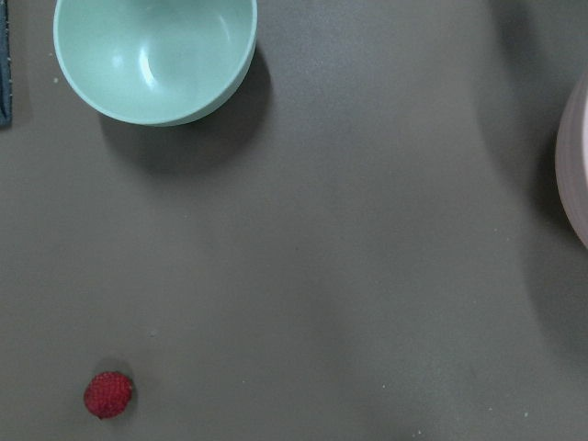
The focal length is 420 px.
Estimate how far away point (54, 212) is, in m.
0.33
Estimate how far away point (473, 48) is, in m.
0.30
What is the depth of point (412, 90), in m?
0.31
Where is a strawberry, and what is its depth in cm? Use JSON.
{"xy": [107, 395], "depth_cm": 29.2}
